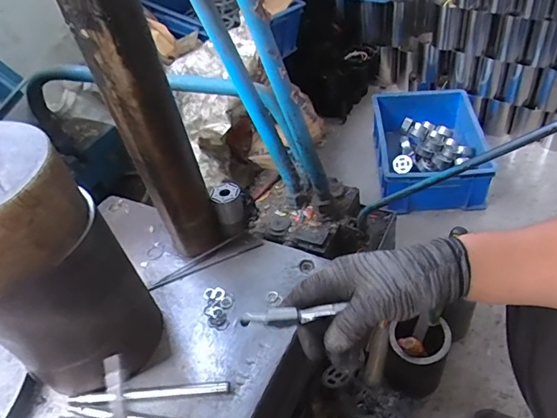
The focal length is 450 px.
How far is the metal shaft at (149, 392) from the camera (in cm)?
46.2
